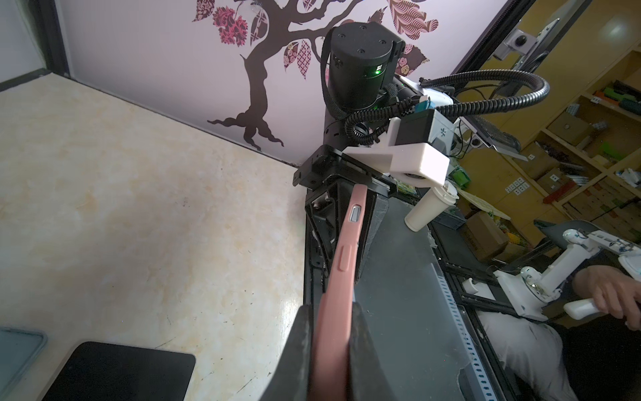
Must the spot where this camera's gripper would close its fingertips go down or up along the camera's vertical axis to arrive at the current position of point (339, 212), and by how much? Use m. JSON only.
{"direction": "up", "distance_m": 0.033}

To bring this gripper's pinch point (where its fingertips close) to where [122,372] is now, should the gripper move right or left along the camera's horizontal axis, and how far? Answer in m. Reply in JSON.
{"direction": "left", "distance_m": 0.264}

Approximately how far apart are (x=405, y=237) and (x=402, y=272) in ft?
0.501

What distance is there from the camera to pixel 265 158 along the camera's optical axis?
0.726 meters

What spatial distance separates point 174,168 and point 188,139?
0.399ft

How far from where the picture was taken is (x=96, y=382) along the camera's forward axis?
279 mm

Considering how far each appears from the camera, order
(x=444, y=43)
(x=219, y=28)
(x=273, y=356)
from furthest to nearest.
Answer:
(x=444, y=43), (x=219, y=28), (x=273, y=356)

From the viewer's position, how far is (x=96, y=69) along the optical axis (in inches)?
24.72

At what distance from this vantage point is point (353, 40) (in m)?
0.204

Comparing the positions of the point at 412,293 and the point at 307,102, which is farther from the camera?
the point at 307,102

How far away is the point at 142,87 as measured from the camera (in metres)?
0.661

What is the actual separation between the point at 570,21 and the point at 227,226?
79.5 centimetres

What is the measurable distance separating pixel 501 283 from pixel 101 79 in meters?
1.453

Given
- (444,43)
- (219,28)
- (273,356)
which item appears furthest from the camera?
(444,43)

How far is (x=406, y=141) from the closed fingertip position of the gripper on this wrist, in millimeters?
121

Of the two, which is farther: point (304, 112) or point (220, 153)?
point (304, 112)

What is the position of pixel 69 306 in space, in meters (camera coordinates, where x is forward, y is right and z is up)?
(0.315, -0.359, -0.152)

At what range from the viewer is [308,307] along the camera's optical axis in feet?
0.265

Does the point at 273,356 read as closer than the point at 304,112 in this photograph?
Yes

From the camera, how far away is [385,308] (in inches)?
21.77

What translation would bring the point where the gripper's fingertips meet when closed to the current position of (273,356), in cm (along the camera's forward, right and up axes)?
(29.2, -8.7, -21.6)

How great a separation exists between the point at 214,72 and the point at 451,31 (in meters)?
0.667

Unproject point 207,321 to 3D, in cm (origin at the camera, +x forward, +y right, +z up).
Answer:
(37.6, -19.6, -20.5)

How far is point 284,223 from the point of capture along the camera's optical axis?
23.17 inches

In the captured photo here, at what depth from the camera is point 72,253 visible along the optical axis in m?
0.354

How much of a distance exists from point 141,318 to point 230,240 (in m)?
0.183

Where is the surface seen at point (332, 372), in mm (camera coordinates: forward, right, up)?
(60, 2, -45)
